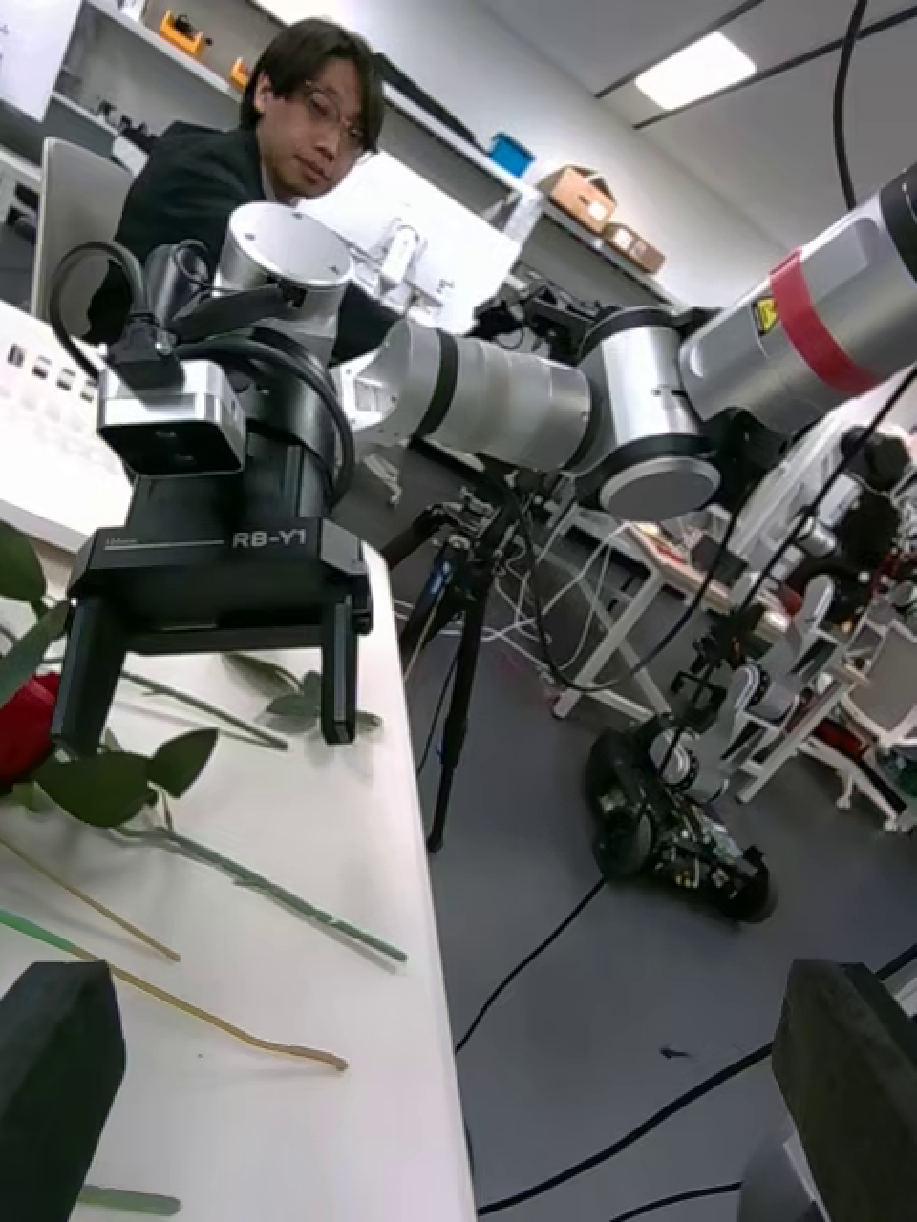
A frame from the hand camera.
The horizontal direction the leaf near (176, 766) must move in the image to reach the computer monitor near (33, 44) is left.
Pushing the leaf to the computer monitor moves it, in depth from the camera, farther
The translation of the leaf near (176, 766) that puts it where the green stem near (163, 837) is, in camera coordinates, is 1.2 centimetres to the left, 4.5 centimetres down and 1.1 centimetres forward.
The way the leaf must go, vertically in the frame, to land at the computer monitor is up.
